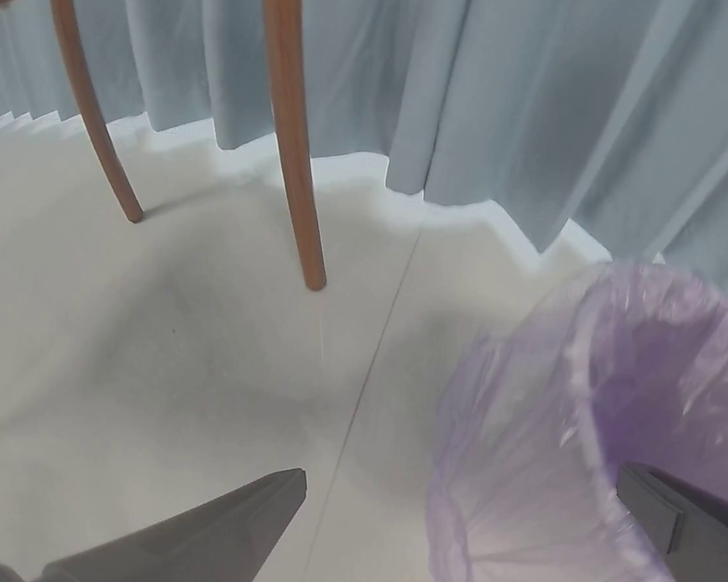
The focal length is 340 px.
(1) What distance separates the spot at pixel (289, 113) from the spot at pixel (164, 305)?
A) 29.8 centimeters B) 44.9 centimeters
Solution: A
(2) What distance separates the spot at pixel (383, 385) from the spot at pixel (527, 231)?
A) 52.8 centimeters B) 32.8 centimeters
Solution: B
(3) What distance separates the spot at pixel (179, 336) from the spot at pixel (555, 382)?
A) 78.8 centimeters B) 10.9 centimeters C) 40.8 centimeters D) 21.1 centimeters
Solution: C
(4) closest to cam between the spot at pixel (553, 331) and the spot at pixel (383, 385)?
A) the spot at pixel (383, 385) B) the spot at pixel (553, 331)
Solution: B
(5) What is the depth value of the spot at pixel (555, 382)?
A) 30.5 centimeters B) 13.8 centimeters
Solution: B
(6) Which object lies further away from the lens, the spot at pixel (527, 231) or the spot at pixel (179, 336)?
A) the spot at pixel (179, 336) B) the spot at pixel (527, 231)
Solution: B
